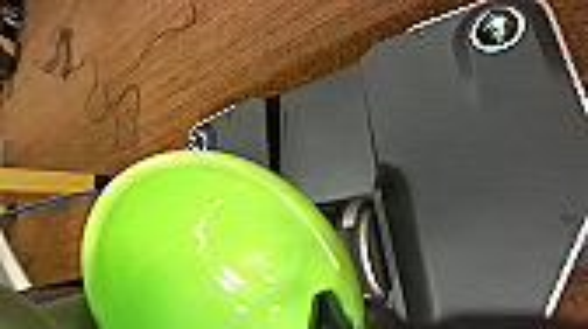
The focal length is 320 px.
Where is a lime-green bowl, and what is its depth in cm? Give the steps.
Pixel: (218, 246)
Edges: (85, 239), (337, 239)
Size in pixels = 337 - 85 = 252 px
Physical size ≈ 11.1 cm
Distance = focal length · physical size / size in pixels = 320 · 11.1 / 252 = 14.1 cm
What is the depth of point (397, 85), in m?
0.451
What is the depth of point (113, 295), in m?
0.144
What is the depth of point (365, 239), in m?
0.353
